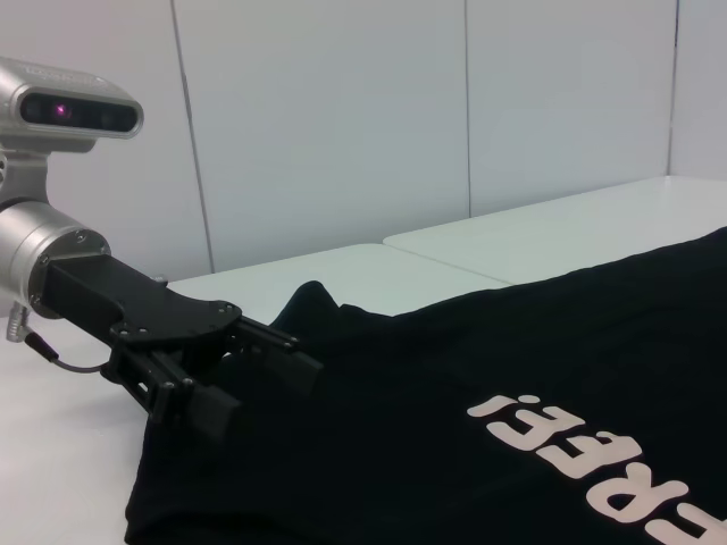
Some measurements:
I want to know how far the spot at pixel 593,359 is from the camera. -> 50.1 centimeters
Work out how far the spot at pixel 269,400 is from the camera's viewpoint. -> 46.0 centimeters
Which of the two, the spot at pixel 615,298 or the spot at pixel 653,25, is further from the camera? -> the spot at pixel 653,25
